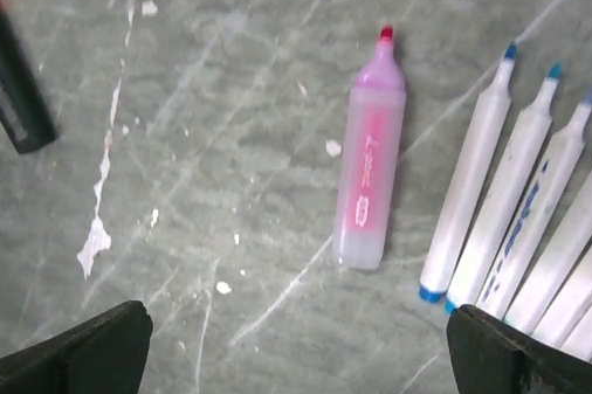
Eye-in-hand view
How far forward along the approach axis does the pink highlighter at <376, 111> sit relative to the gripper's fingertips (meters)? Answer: About 0.099 m along the axis.
